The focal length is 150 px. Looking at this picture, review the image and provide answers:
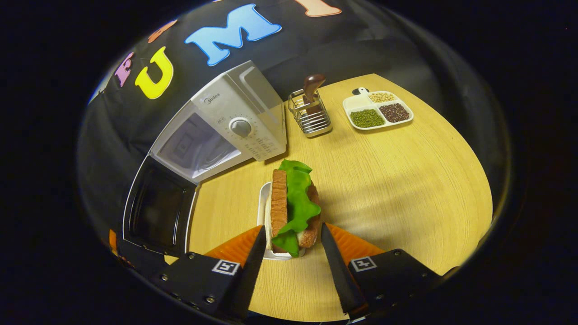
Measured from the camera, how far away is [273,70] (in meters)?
0.421

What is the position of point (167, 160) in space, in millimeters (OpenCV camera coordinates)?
(-414, -19, 356)

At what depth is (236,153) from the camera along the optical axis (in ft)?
1.267

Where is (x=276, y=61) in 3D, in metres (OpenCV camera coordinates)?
(-0.051, -0.428, 0.393)

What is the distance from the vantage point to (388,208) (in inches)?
6.94

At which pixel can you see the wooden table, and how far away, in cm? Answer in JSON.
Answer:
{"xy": [397, 180], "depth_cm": 19.1}

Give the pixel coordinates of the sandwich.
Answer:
(293, 205)

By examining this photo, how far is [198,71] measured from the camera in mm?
368

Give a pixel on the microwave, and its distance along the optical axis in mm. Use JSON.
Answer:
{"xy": [221, 131], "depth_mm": 271}

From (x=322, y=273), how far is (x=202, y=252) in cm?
35.8

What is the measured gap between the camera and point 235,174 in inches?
16.54

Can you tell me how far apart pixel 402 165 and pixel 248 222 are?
33.7cm

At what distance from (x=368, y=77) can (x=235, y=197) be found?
647 mm

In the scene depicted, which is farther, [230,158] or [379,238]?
[230,158]

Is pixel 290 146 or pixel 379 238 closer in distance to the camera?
pixel 379 238

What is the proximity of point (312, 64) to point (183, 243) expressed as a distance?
871 mm

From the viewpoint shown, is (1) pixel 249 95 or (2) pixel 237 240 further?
(1) pixel 249 95

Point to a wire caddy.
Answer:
(310, 114)

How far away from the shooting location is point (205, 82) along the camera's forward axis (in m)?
0.420

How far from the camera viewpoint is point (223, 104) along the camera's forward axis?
0.214 meters

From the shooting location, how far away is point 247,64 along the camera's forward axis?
0.306 m
